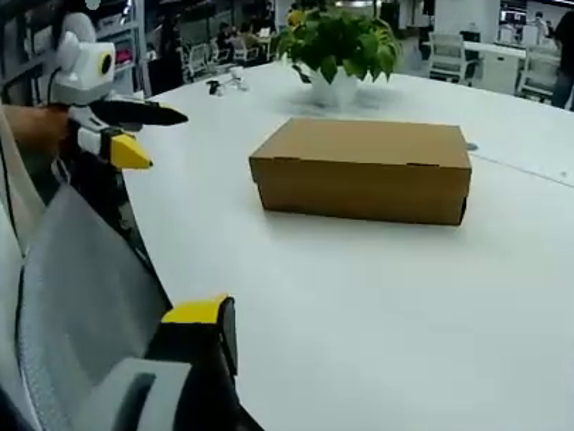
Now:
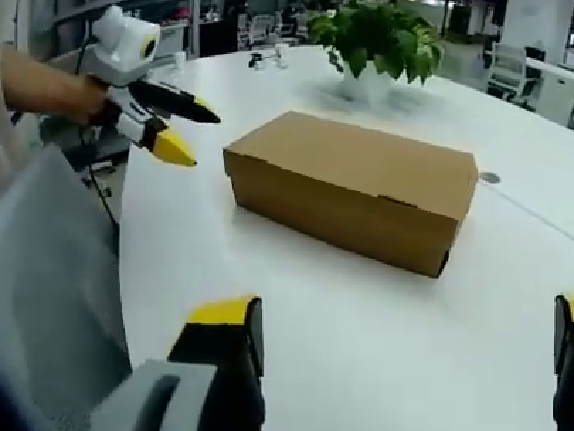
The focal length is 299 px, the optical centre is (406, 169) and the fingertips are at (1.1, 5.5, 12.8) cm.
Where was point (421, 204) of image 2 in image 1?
[441, 163]
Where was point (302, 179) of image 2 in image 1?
[334, 166]
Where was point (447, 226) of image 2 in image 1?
[462, 179]
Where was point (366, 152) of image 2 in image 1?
[377, 137]
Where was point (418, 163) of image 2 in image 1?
[422, 138]
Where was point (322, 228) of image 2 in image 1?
[348, 208]
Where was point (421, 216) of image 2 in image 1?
[441, 174]
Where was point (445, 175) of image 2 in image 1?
[447, 143]
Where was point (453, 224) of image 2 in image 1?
[468, 175]
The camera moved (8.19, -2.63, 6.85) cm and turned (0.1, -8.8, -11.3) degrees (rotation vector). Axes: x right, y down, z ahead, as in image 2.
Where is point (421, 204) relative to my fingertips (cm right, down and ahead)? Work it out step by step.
Match in image 1: (441, 163)
Lens distortion: small
Without the rotation = (441, 163) rotated by (-0.1, 8.8, 11.3) degrees = (489, 175)
Parallax in x = 489 - 421 = 68 px
Pixels from centre = 489 - 406 = 83 px
Depth = (focal length * move right - pixels from centre * move ahead) / parallax = (299 * 8.19 - 83 * 6.85) / 68 = (2448.81 - 568.55) / 68 = 1880.26 / 68 = 27.7 cm
Right of the camera = (x - centre x) * depth / focal length = (421 - 406) * 27.7 / 299 = 1.4 cm
Down from the camera = (y - centre y) * depth / focal length = (204 - 169) * 27.7 / 299 = 3.2 cm
From the fingertips = (right, down, depth) - fingertips = (1.4, 3.2, 27.7) - (1.1, 5.5, 12.8) = (0.3, -2.3, 14.9) cm
Between the fingers? no
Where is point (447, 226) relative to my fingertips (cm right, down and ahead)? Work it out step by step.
Match in image 1: (462, 179)
Lens distortion: small
Without the rotation = (462, 179) rotated by (-0.1, 8.8, 11.3) degrees = (508, 196)
Parallax in x = 508 - 447 = 61 px
Pixels from centre = 508 - 406 = 102 px
Depth = (focal length * move right - pixels from centre * move ahead) / parallax = (299 * 8.19 - 102 * 6.85) / 61 = (2448.81 - 698.7) / 61 = 1750.11 / 61 = 28.7 cm
Right of the camera = (x - centre x) * depth / focal length = (447 - 406) * 28.7 / 299 = 3.9 cm
Down from the camera = (y - centre y) * depth / focal length = (226 - 169) * 28.7 / 299 = 5.5 cm
From the fingertips = (right, down, depth) - fingertips = (3.9, 5.5, 28.7) - (1.1, 5.5, 12.8) = (2.8, 0.0, 15.9) cm
Between the fingers? no
